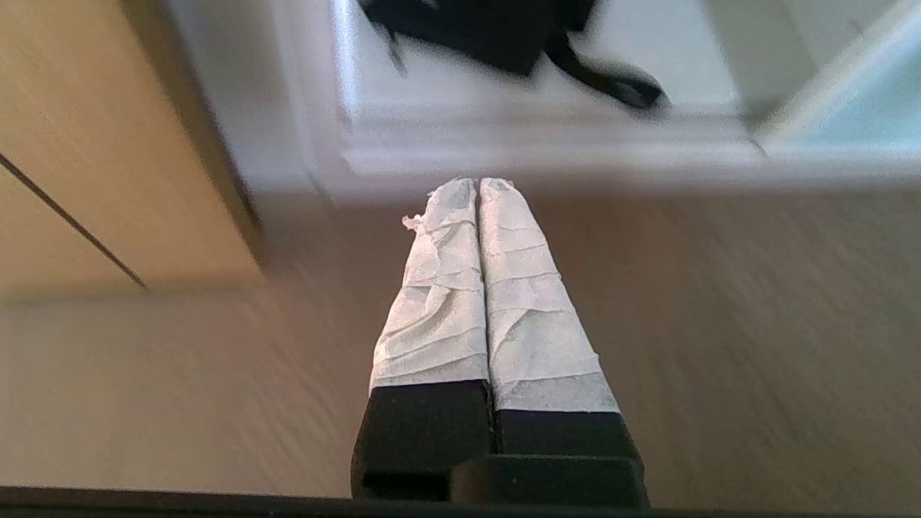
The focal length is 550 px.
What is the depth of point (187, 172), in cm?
49.7
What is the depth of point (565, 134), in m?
0.826
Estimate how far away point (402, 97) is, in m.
0.830
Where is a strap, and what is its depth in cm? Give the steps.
Location: (628, 88)
Edges: (548, 43), (656, 101)
Size in pixels = √((656 − 548)² + (101 − 43)²) = 123 px
Actual size ≈ 18.8 cm
Distance = focal length × actual size / size in pixels = 550 × 18.8 / 123 = 84.1 cm
